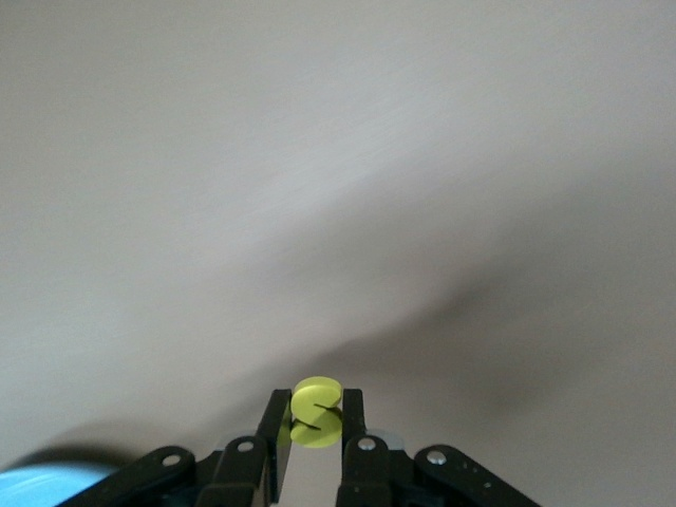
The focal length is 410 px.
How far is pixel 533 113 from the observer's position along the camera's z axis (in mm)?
192

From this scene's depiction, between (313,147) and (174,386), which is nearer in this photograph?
(313,147)

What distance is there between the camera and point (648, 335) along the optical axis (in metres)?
0.202

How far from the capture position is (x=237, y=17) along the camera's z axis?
0.647 feet

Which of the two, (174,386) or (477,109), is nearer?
(477,109)

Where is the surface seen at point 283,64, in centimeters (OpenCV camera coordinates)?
(-2.8, -9.4, 19.8)

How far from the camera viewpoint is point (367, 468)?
0.345ft

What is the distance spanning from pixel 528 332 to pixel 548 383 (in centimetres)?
3.0

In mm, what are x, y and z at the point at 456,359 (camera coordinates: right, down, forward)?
(60, 52, 210)

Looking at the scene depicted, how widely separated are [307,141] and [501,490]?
16.4cm

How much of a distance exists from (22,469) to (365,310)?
0.198m

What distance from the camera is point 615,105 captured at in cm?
18.9

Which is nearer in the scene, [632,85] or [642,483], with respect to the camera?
[632,85]

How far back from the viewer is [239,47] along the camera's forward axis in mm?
199

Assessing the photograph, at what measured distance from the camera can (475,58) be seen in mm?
191

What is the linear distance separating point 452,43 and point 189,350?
0.671ft

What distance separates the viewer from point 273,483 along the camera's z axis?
0.128 meters

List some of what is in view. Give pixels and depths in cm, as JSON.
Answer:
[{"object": "yellow letter", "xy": [315, 413], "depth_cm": 14.7}]
